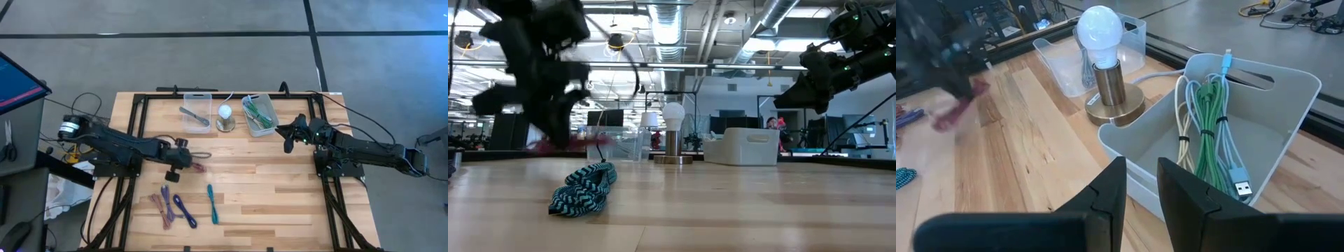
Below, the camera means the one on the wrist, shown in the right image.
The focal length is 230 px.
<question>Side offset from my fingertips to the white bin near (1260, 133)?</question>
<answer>16 cm to the right</answer>
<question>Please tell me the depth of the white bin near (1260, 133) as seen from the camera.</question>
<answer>28 cm</answer>
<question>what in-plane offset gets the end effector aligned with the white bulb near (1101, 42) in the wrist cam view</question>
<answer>3 cm to the left and 5 cm up</answer>
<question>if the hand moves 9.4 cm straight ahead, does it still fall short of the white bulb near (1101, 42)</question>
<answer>yes</answer>
